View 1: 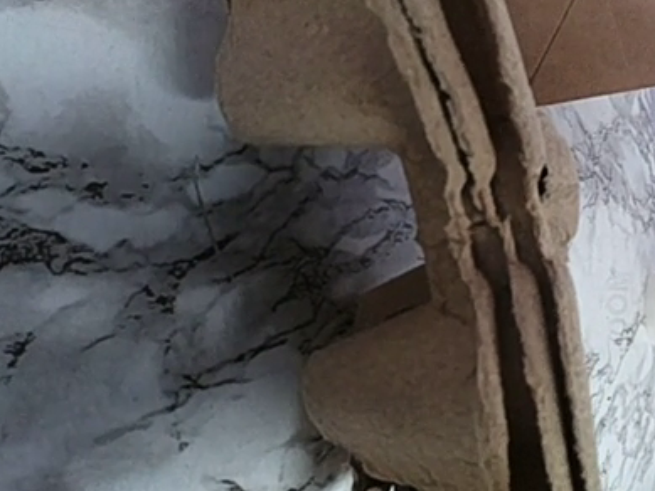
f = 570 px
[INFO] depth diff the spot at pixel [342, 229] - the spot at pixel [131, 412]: 52mm
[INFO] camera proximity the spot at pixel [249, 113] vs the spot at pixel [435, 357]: The spot at pixel [435, 357]
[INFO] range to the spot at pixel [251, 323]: 138mm
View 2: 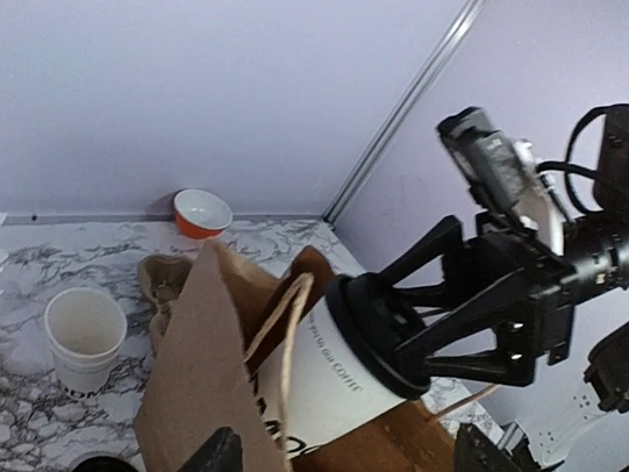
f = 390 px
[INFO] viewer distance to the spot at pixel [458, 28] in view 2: 815mm
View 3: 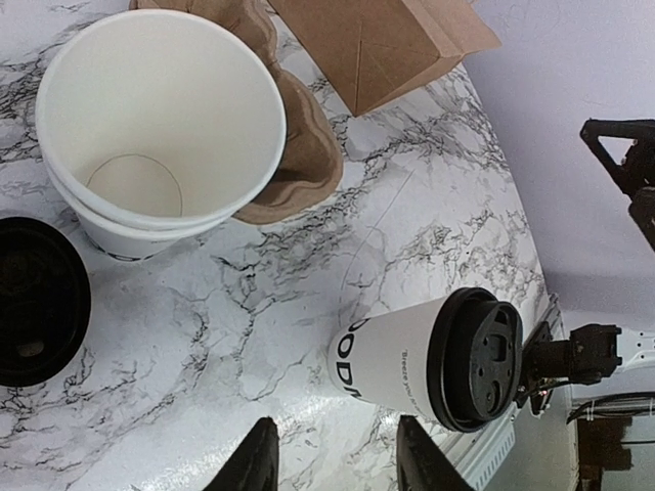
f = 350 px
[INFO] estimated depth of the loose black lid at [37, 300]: 142mm
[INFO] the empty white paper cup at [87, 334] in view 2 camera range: 403mm
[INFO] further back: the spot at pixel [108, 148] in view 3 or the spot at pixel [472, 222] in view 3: The spot at pixel [472, 222] in view 3
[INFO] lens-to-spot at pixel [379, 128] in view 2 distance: 965mm
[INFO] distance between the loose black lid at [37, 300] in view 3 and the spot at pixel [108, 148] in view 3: 95mm
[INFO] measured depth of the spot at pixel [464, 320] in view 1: 88mm
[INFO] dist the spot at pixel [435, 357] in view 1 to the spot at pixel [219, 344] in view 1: 57mm
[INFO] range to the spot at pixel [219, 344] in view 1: 131mm
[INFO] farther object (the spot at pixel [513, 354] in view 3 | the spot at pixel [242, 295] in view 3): The spot at pixel [242, 295] in view 3
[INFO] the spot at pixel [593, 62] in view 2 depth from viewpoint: 620mm
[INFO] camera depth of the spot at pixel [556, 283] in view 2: 167mm
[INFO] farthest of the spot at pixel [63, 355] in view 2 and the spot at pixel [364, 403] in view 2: The spot at pixel [63, 355] in view 2
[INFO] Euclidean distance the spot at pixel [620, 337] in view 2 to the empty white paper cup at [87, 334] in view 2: 648mm
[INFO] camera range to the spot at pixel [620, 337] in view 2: 374mm
